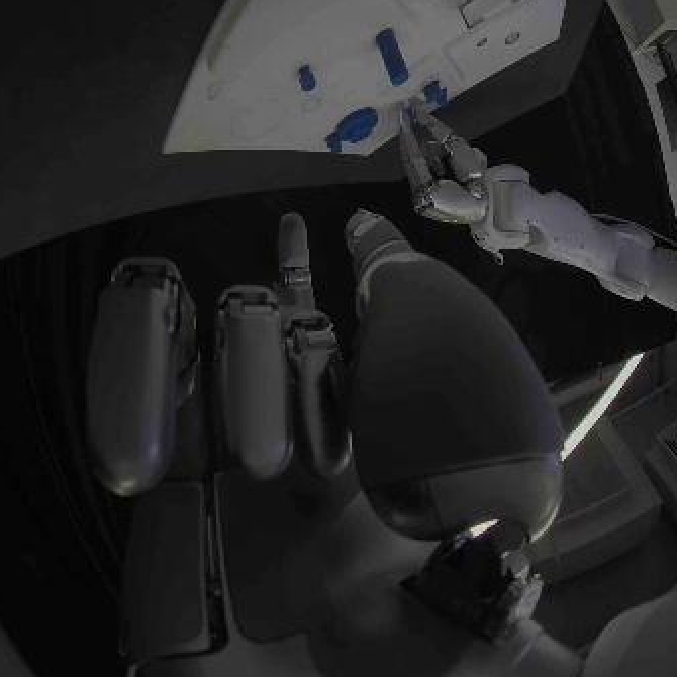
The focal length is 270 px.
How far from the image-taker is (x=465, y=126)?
50.7 centimetres

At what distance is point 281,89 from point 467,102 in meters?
0.378

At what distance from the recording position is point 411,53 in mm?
206

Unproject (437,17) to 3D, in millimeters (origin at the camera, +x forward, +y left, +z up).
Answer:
(161, -89, 229)

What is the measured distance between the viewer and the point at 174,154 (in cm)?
22.7

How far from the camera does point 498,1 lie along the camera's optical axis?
0.127 metres

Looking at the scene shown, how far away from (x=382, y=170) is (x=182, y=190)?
0.492m

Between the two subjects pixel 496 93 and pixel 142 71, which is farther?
pixel 496 93

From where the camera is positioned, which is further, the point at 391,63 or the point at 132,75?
the point at 391,63

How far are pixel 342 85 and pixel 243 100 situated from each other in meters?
0.101

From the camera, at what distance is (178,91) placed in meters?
0.156

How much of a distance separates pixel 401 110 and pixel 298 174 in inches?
8.02

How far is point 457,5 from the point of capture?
13.2 centimetres

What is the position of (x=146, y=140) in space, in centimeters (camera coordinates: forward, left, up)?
(18.4, 18.0, 13.6)

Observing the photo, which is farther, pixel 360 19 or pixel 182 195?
pixel 182 195

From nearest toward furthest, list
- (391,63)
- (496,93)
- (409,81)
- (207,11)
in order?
(207,11) < (391,63) < (409,81) < (496,93)

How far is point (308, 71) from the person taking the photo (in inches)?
6.60

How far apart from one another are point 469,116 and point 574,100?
99.6cm

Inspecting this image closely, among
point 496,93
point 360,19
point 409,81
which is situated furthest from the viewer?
point 496,93

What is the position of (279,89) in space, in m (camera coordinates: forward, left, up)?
(0.200, 0.057, 0.178)

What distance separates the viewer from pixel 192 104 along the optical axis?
168 millimetres

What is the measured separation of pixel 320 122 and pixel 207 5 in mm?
204

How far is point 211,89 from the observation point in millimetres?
164
